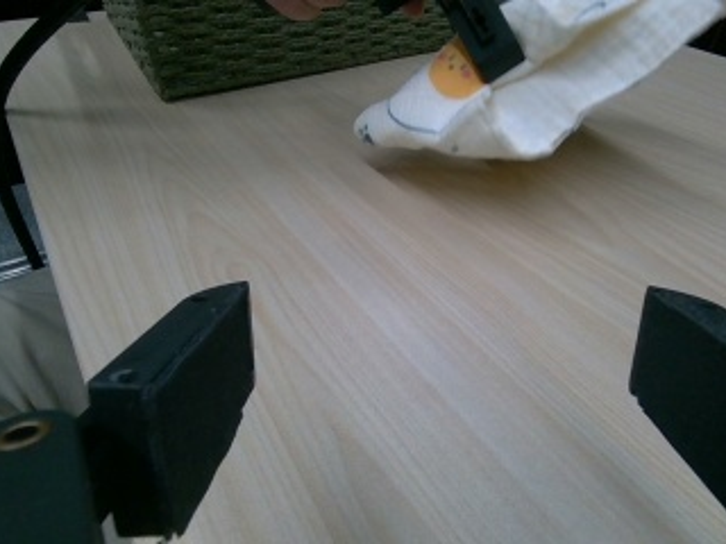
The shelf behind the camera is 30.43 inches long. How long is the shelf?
30.43 inches

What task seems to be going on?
Picking up or moving a cloth

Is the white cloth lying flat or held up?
It is held up, partly lifted off the table.

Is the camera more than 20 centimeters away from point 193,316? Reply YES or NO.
NO.

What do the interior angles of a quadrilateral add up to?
They add up to 360 degrees.

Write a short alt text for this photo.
A black gripper holds a white patterned cloth over a light wood table, near a green woven basket.

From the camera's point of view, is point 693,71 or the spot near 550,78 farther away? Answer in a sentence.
Between the spot near 550,78 and point 693,71, the one lying at greater depth is point 693,71.

